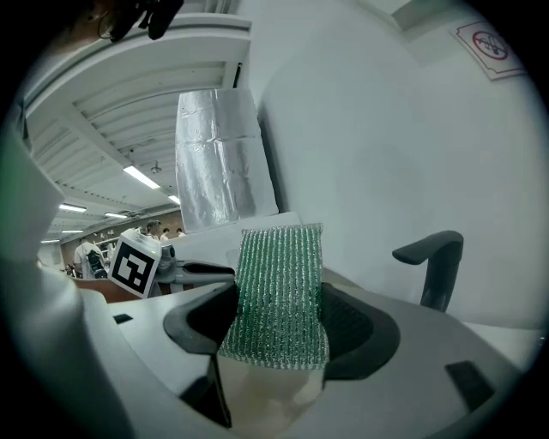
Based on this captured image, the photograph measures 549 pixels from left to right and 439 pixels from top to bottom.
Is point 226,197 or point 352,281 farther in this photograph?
point 226,197

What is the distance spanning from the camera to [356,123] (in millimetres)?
222

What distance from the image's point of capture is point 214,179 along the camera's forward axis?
0.431 meters

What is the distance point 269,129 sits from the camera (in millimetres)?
558

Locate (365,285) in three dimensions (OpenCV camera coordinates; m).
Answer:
(0.223, 0.168, 0.266)

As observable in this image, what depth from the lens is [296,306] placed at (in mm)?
81

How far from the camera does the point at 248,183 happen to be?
472 mm

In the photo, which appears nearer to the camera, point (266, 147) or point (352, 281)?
point (352, 281)

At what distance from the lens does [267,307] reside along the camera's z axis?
8.4 cm

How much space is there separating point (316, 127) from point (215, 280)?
1.466ft

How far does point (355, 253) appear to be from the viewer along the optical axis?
0.290 metres

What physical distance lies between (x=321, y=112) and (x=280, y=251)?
0.398 m

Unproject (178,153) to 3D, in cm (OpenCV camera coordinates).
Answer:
(-37.1, -25.0, 39.2)

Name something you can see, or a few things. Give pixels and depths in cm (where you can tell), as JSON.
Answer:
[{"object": "scrubber", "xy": [279, 292], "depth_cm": 8.9}, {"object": "handle", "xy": [433, 258]}]

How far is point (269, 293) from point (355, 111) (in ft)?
1.217

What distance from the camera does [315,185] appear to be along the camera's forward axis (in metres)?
0.383

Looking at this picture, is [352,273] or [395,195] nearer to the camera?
[395,195]

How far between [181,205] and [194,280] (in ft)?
1.123
